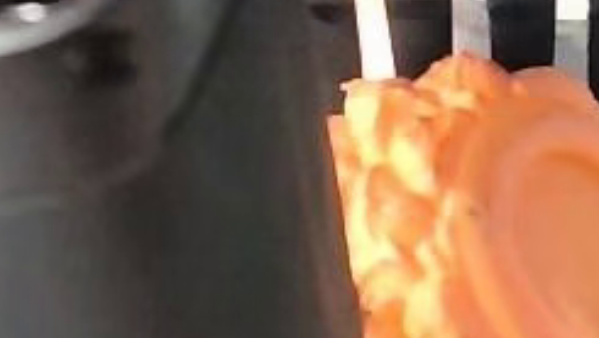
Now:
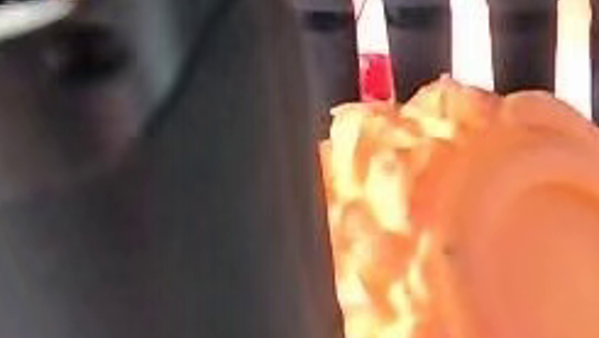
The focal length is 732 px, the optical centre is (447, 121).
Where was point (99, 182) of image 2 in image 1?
on the gripper
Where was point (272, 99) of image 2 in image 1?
on the gripper
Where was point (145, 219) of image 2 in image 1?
on the gripper
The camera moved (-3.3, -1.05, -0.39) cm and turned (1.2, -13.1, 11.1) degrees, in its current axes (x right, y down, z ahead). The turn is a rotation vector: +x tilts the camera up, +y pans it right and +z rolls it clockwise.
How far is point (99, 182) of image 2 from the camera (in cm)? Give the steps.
In image 1: it moves with the camera, so can't triangulate
Estimated depth ≈ 4.7 cm
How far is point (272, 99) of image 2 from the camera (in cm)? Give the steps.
In image 1: it moves with the camera, so can't triangulate
Estimated depth ≈ 5.7 cm
